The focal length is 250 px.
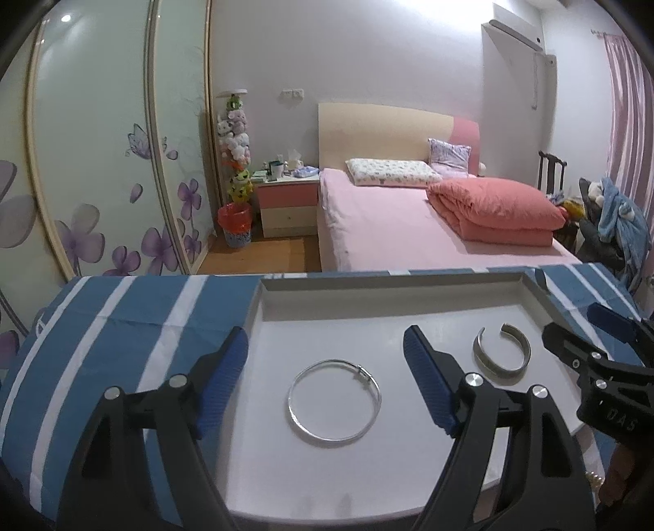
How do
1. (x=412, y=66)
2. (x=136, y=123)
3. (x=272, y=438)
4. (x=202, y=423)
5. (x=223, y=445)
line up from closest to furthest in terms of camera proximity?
(x=202, y=423) < (x=223, y=445) < (x=272, y=438) < (x=136, y=123) < (x=412, y=66)

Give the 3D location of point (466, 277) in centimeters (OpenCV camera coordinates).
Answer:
(15.8, 1.4, 25.3)

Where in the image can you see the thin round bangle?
(334, 402)

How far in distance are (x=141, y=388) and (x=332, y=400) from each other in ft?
0.56

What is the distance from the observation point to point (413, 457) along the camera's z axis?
0.13 m

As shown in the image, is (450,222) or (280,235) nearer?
(450,222)

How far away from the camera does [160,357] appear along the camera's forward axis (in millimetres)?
192

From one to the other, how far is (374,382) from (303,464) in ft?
0.27

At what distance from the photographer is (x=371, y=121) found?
174.8 centimetres

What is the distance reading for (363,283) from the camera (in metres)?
0.25

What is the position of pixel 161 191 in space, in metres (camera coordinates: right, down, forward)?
(-0.913, -0.409, 1.133)

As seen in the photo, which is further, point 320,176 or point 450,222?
point 320,176

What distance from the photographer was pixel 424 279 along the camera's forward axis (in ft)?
0.82

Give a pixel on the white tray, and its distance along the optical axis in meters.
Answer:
[391,296], 0.251 meters

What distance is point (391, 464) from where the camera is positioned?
125mm

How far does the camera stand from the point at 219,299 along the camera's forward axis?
0.874 feet

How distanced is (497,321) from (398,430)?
170 millimetres

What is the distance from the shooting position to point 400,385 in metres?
0.18

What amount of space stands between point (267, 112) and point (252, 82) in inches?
11.82
